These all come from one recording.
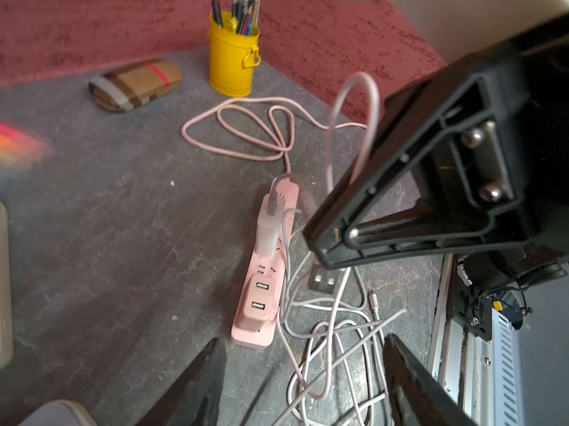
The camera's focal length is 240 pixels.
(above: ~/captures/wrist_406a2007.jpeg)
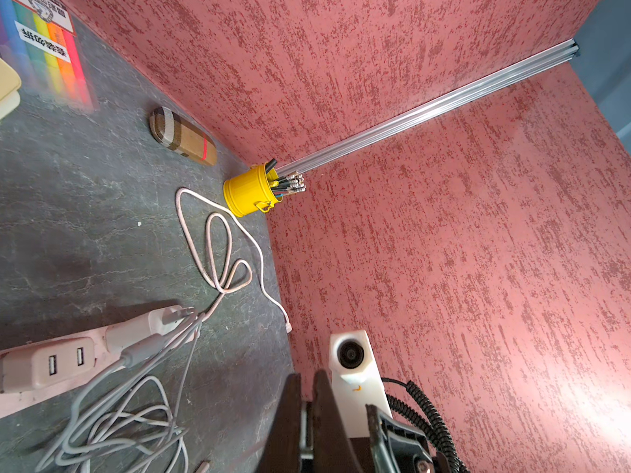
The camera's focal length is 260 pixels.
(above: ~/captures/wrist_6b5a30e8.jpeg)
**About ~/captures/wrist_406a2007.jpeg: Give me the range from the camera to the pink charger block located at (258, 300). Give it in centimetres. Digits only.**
22.6

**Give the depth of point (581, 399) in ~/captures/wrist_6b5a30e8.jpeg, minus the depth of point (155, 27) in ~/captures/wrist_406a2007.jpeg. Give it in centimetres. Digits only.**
8.3

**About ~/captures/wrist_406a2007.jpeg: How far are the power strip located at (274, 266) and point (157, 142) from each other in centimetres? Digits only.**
27.7

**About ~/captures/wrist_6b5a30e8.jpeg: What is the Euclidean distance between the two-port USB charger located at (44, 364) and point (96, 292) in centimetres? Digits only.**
13.1

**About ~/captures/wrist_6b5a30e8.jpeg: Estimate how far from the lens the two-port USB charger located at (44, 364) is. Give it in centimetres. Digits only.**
17.9

